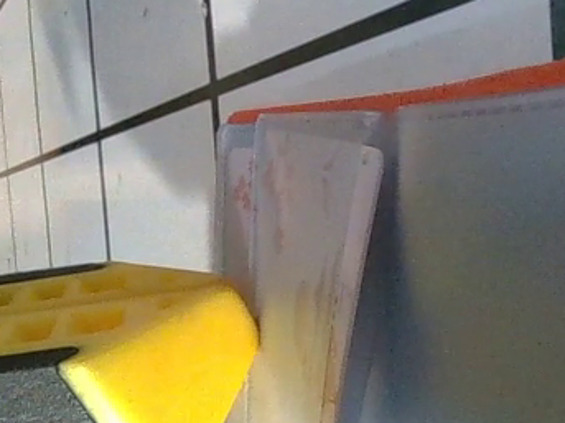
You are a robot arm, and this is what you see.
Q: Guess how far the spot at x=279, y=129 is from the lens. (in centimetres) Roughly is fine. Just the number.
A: 12
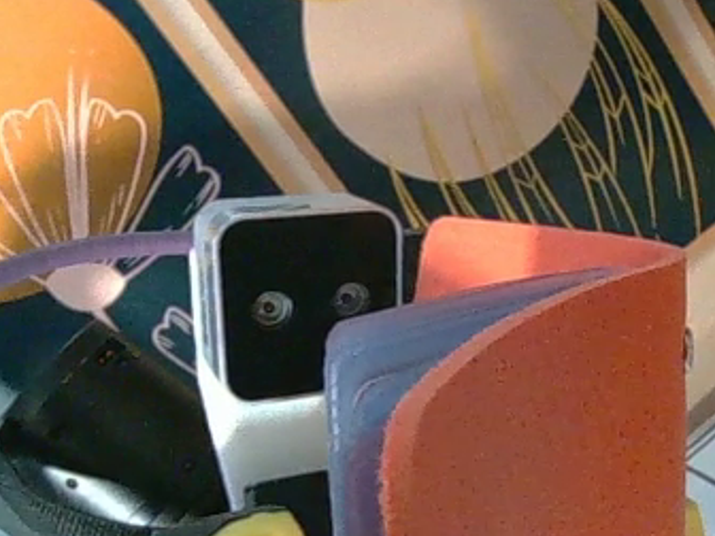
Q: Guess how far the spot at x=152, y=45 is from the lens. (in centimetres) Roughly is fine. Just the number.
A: 67
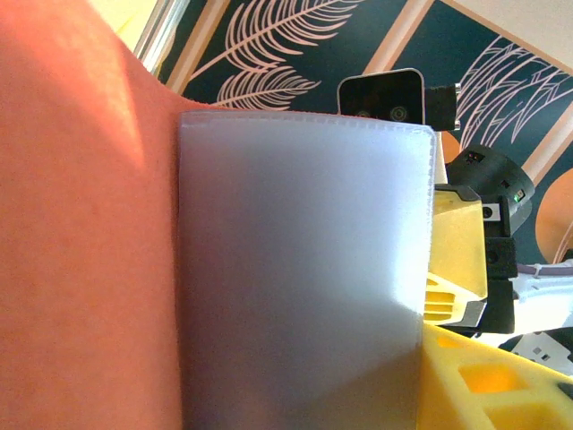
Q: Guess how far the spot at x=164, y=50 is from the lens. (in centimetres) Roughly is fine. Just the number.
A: 75
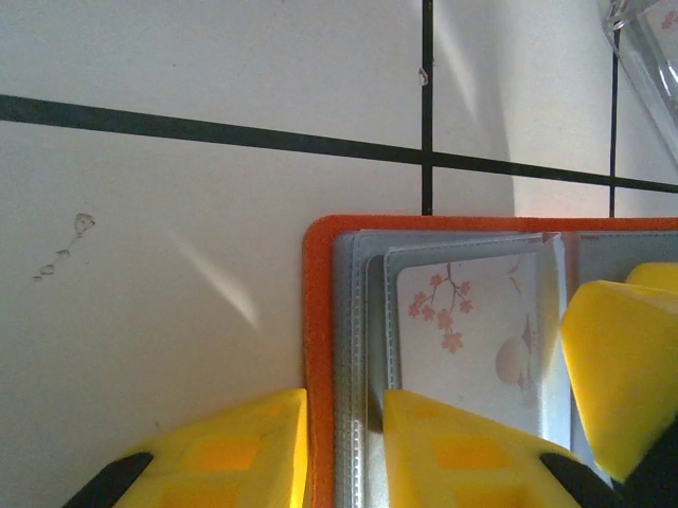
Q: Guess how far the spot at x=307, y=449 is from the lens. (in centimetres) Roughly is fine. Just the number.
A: 9
